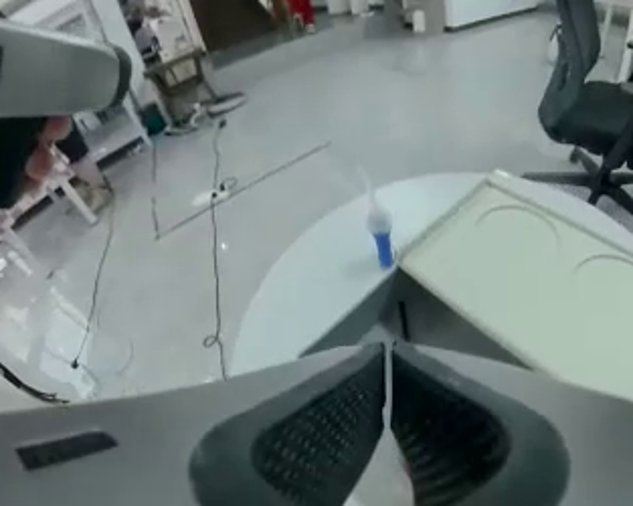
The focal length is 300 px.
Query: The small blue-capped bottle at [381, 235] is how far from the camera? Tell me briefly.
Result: 12.1 inches.
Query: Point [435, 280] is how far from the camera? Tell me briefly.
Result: 9.3 inches.
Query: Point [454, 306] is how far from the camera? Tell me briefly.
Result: 8.7 inches.
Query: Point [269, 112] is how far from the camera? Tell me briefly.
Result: 92.1 inches.
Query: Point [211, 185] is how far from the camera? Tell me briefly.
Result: 73.7 inches.
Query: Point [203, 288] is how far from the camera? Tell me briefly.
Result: 53.9 inches.
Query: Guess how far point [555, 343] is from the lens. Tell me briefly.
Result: 6.7 inches, roughly.
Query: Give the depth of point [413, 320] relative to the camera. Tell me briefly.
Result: Its depth is about 11.7 inches.
